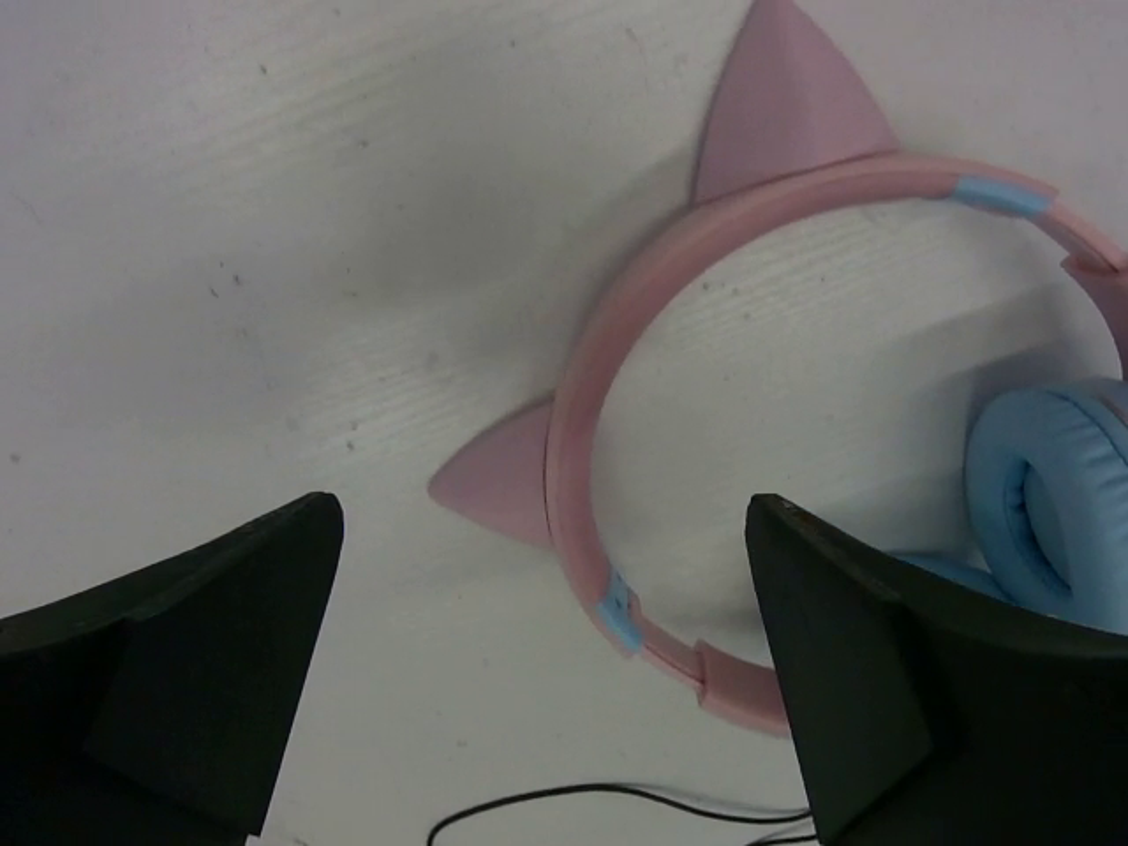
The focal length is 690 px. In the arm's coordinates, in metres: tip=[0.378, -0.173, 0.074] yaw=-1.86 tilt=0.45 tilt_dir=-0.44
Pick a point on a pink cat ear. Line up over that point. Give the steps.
Pink cat ear: pixel (797, 110)
Going straight down, the gripper lands at: (533, 389)
Gap right in the image ~ 0.071 m
Gap up in the image ~ 0.077 m
Image right, in the arm's axes = (cos(yaw), sin(yaw)) = (cos(-1.86), sin(-1.86)) = (-0.285, -0.958)
Image up, in the arm's axes = (-sin(yaw), cos(yaw)) = (0.958, -0.285)
Move = gap right * image right + gap up * image up = 0.071 * (-0.285, -0.958) + 0.077 * (0.958, -0.285) = (0.054, -0.090) m
Target = tip + move = (0.378, -0.173) + (0.054, -0.090) = (0.432, -0.263) m
Distance to move = sqrt(0.054**2 + (-0.090)**2) = 0.105 m
Lined up already (within 0.02 m)? 0.105 >= 0.02, so no
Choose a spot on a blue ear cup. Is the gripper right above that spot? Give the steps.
Blue ear cup: pixel (1047, 450)
Going straight down, the gripper lands at: (533, 389)
Gap right in the image ~ 0.135 m
Gap up in the image ~ -0.004 m
Image right, in the arm's axes = (cos(yaw), sin(yaw)) = (cos(-1.86), sin(-1.86)) = (-0.285, -0.958)
Image up, in the arm's axes = (-sin(yaw), cos(yaw)) = (0.958, -0.285)
Move = gap right * image right + gap up * image up = 0.135 * (-0.285, -0.958) + (-0.004) * (0.958, -0.285) = (-0.042, -0.128) m
Target = tip + move = (0.378, -0.173) + (-0.042, -0.128) = (0.336, -0.301) m
Distance to move = sqrt((-0.042)**2 + (-0.128)**2) = 0.135 m
Lined up (within 0.02 m)? 0.135 >= 0.02, so no
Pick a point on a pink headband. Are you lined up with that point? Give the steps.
Pink headband: pixel (801, 145)
Going straight down, the gripper lands at: (533, 389)
Gap right in the image ~ 0.073 m
Gap up in the image ~ 0.070 m
Image right, in the arm's axes = (cos(yaw), sin(yaw)) = (cos(-1.86), sin(-1.86)) = (-0.285, -0.958)
Image up, in the arm's axes = (-sin(yaw), cos(yaw)) = (0.958, -0.285)
Move = gap right * image right + gap up * image up = 0.073 * (-0.285, -0.958) + 0.070 * (0.958, -0.285) = (0.046, -0.090) m
Target = tip + move = (0.378, -0.173) + (0.046, -0.090) = (0.424, -0.263) m
Distance to move = sqrt(0.046**2 + (-0.090)**2) = 0.101 m
Lined up (within 0.02 m)? 0.101 >= 0.02, so no
